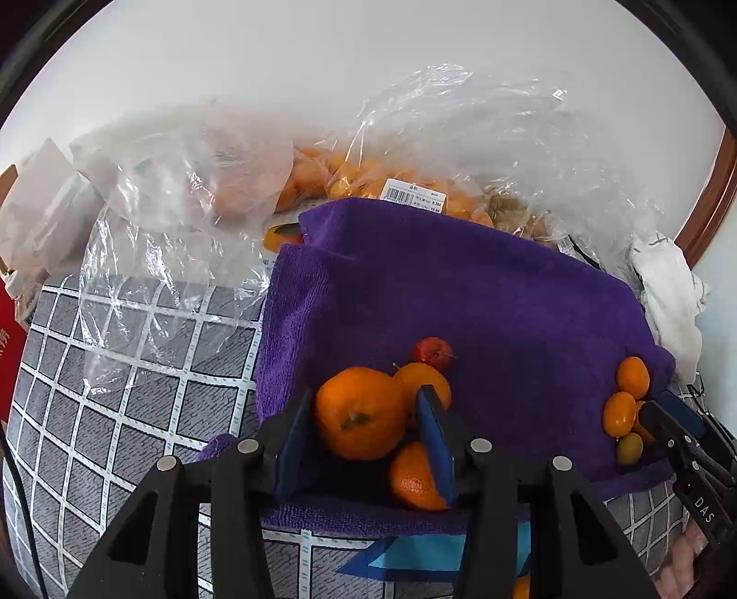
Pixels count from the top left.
(1) If I'm looking through this camera, how far away is the large mandarin at pixel x=362, y=413?
Solution: 10.0cm
(2) What's the distance between the large mandarin at pixel x=362, y=413 and the small red fruit at pixel x=432, y=353?
Solution: 6.7cm
(3) Which of the small red fruit at pixel x=432, y=353 and the purple towel at pixel x=484, y=295 is the camera farther from?
Solution: the purple towel
(4) I'd like the distance from the camera to the spot at x=295, y=469.
Solution: 7.9cm
(5) I'd like the distance from the camera to the spot at x=478, y=329.
Solution: 18.8cm
(6) What's the depth of the spot at x=302, y=240 in this frame?
Solution: 21.8cm
(7) What depth would a depth sensor at the camera report for the spot at x=409, y=316?
Solution: 18.5cm
